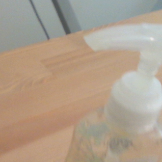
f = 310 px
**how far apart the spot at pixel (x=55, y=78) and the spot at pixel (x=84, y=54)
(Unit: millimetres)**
72

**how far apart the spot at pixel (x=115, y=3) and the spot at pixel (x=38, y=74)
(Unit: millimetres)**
625

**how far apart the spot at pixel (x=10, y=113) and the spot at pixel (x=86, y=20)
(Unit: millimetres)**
636

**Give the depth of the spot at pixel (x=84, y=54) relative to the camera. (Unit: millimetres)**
445

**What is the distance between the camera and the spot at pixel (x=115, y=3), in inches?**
38

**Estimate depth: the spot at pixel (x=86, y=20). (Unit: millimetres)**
926

